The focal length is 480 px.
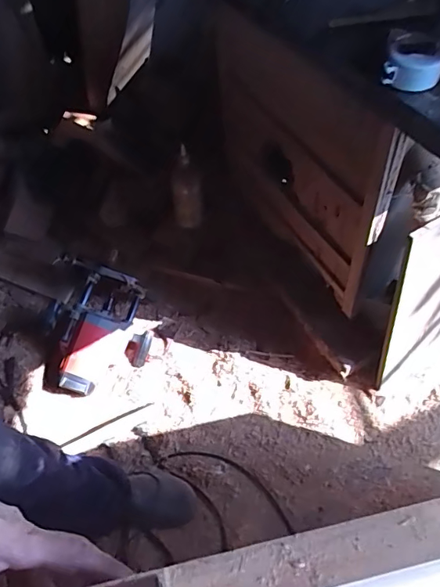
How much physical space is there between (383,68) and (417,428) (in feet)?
3.037

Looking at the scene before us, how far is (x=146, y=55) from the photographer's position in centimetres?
154.4

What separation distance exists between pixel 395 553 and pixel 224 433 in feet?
3.064

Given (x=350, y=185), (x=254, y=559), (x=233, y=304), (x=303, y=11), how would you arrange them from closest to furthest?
1. (x=254, y=559)
2. (x=303, y=11)
3. (x=350, y=185)
4. (x=233, y=304)

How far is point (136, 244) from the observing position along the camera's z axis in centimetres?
143.0

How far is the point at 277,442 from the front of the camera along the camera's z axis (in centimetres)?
117.5

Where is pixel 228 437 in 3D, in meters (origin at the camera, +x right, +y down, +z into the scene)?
(0.020, 0.352, 1.173)

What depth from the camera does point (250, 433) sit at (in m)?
1.176

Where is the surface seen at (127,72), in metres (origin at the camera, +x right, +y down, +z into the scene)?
(-0.316, -0.753, 1.623)

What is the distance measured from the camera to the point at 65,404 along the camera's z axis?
1.224 meters

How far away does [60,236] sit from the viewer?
60.43 inches

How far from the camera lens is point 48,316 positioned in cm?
122.4

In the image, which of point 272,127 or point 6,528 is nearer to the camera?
point 6,528

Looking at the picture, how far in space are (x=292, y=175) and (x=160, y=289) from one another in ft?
1.793

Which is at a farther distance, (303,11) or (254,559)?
(303,11)

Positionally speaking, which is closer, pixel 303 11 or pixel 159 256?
pixel 303 11

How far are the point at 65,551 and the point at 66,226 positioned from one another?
1.353m

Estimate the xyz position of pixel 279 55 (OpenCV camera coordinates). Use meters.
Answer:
(0.105, -0.419, 0.848)

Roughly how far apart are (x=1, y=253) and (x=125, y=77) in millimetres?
726

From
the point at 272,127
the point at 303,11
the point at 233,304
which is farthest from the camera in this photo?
the point at 233,304

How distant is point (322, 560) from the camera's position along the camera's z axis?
26.7 cm

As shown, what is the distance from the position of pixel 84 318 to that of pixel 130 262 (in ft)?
0.963

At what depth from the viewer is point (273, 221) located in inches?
51.36
